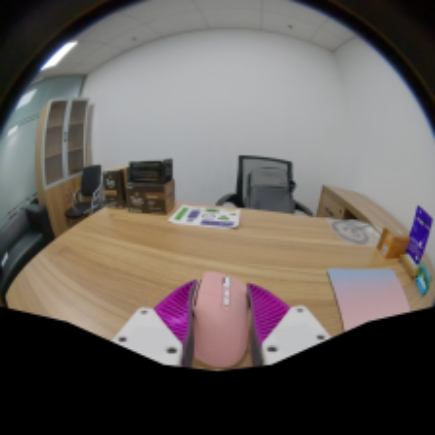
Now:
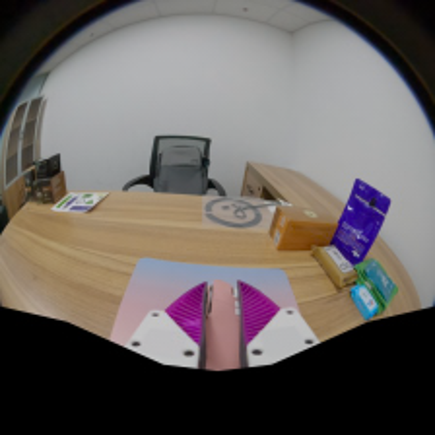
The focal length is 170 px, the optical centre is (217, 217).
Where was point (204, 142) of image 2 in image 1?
[286, 165]
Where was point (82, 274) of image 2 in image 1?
[287, 292]
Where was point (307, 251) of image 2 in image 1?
[397, 258]
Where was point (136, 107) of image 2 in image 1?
[210, 124]
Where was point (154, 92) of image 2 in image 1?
[227, 110]
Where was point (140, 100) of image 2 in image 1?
[213, 117]
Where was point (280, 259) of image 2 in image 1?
[388, 263]
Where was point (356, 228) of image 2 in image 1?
[417, 240]
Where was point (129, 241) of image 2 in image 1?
[305, 257]
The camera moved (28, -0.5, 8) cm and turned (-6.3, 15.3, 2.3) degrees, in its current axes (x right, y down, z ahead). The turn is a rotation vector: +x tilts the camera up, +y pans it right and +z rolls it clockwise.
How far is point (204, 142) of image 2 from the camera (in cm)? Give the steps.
In image 1: (286, 165)
Lens distortion: too large to triangulate
Depth ≈ 115.9 cm
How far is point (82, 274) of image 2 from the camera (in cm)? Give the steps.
In image 1: (287, 292)
Lens distortion: too large to triangulate
Depth ≈ 20.5 cm
